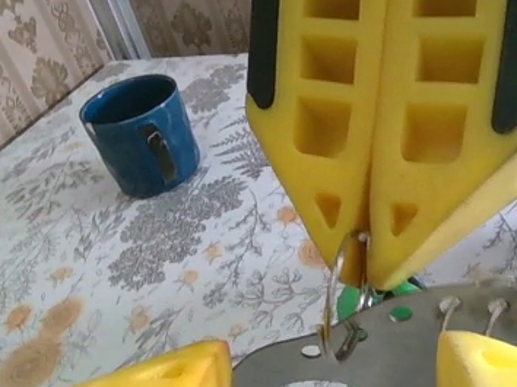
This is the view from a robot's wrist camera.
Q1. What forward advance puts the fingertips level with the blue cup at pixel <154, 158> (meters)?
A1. 0.375

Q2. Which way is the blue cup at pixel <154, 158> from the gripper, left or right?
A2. left

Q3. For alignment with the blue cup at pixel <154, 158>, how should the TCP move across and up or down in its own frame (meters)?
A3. 0.151 left and 0.146 down

